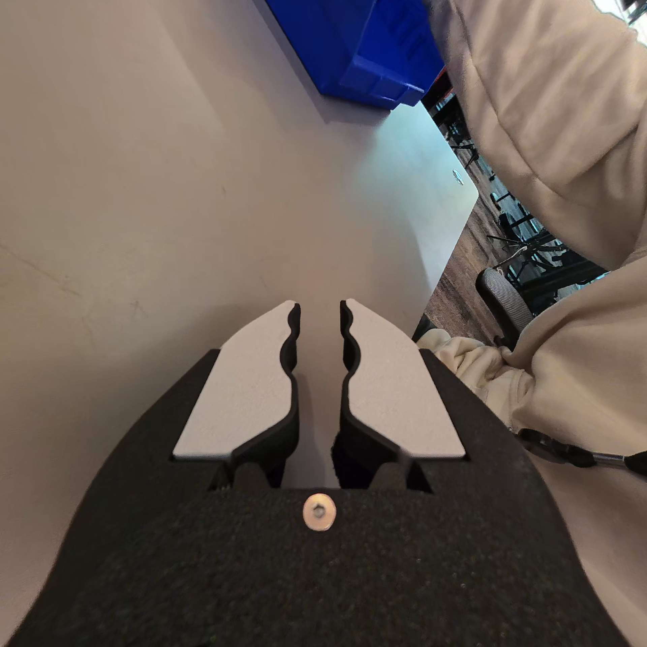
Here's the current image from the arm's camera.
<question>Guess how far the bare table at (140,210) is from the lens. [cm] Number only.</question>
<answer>15.4</answer>
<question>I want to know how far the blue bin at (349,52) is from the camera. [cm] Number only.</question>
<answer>27.7</answer>
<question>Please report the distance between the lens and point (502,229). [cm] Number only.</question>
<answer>320.8</answer>
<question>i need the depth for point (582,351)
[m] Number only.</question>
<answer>0.253</answer>
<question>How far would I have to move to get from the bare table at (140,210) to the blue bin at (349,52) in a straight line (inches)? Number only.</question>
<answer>11.0</answer>
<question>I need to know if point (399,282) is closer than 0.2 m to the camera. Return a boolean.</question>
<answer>false</answer>
